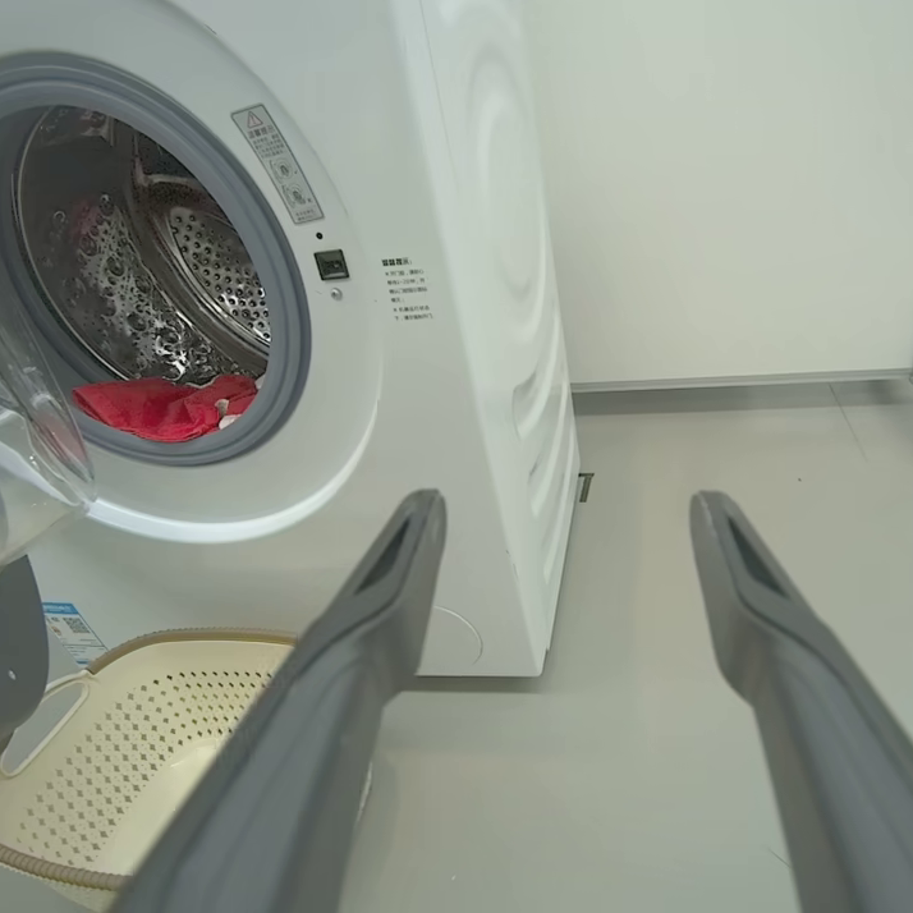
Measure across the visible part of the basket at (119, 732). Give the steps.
True size: about 21.8 cm
Opposite edges: (20, 871), (194, 629)
Size in pixels = sqrt((194 - 20)^2 + (871 - 629)^2) = 298 px
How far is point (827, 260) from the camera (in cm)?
90.5
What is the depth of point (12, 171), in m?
0.492
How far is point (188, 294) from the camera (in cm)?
71.4
